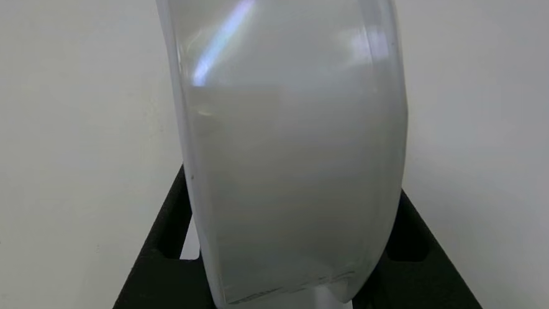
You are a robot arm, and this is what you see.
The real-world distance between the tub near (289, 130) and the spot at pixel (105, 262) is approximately 11.0 centimeters.
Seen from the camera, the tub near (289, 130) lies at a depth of 6.5 centimeters.
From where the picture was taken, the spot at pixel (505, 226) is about 17.3 centimeters away.
